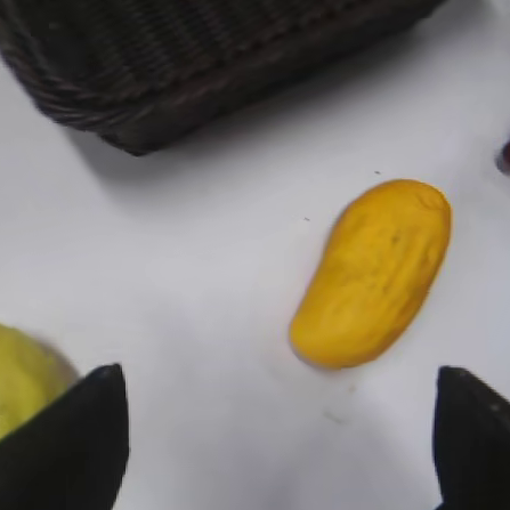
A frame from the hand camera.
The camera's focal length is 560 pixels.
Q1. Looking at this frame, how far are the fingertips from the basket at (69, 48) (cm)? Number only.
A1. 30.7

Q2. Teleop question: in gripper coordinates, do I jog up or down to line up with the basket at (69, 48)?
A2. up

